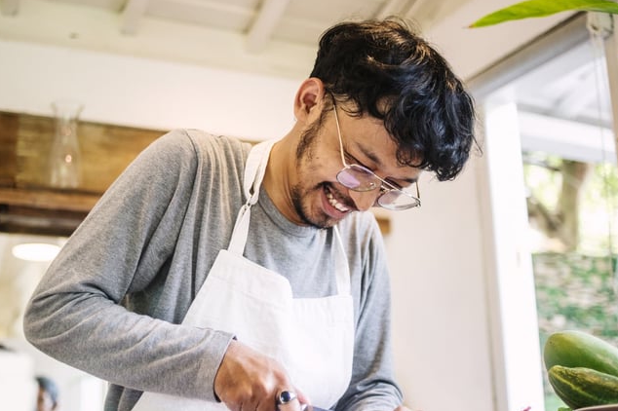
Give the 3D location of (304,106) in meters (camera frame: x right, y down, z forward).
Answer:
(-0.01, -0.21, 1.72)

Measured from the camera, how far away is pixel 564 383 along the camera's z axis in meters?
1.33

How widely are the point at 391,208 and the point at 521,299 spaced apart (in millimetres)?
1391

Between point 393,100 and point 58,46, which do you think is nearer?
point 393,100

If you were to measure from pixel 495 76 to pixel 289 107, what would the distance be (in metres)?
1.01

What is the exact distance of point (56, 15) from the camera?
3.27 metres

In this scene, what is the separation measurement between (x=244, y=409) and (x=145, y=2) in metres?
2.28

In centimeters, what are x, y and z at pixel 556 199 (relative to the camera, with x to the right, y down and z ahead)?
(165, -4, 557)

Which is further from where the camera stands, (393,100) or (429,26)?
(429,26)

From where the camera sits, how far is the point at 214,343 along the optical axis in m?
1.32

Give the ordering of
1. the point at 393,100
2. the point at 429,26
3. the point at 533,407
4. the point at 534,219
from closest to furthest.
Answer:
the point at 393,100 → the point at 533,407 → the point at 429,26 → the point at 534,219

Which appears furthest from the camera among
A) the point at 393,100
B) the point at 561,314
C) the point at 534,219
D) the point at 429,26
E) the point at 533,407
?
the point at 534,219

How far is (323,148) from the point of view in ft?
5.41

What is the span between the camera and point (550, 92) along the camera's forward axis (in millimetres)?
3583

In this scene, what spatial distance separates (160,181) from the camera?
5.25 feet

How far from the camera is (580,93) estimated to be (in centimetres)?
357

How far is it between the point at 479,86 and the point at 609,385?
1934 millimetres

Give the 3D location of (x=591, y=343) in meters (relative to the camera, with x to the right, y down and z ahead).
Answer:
(0.47, 0.23, 1.38)

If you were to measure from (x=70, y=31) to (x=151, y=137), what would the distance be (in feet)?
1.74

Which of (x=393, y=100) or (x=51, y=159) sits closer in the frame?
(x=393, y=100)

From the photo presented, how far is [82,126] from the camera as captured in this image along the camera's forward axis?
10.6 feet

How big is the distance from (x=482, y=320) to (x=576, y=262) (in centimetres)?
192

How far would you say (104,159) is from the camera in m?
3.22
